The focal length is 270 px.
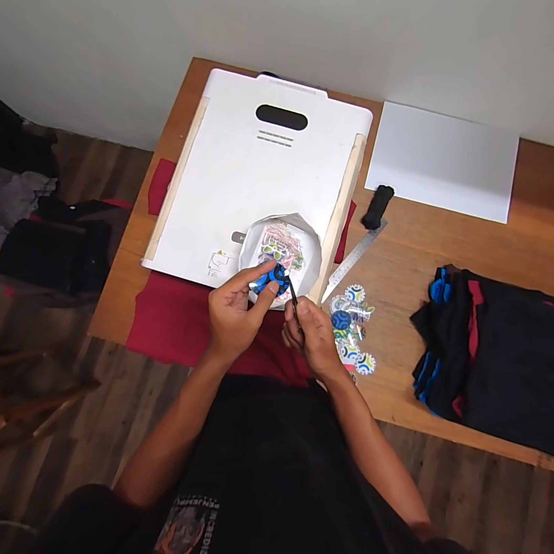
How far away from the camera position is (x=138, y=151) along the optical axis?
172.5 centimetres

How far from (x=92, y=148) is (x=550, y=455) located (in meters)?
2.458

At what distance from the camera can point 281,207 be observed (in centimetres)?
60.9

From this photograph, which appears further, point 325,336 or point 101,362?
point 101,362

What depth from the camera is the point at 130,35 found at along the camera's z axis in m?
1.312

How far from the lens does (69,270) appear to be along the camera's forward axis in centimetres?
90.0

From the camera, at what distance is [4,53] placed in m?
1.282

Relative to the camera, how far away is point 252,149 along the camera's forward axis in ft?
2.054

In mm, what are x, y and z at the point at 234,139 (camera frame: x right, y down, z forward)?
(-99, -321, 627)

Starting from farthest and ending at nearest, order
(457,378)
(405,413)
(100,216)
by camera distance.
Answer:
(100,216), (405,413), (457,378)

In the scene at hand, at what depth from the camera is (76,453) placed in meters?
1.401

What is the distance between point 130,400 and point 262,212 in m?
1.331

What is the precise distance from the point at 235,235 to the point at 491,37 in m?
0.849

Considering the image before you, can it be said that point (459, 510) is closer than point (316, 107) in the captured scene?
No

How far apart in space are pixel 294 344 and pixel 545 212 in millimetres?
883

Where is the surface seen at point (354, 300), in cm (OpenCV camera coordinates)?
(21.4, 6.4, 74.3)

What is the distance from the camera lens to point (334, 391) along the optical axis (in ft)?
1.312

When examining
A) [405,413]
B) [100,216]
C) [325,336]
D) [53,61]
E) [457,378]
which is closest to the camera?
[325,336]

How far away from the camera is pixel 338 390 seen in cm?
39.6

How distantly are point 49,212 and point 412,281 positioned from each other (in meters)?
1.397

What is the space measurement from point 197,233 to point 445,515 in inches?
74.12

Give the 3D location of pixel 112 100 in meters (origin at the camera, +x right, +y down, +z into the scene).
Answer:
(-0.907, -0.974, 1.478)

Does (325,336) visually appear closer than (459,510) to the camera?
Yes
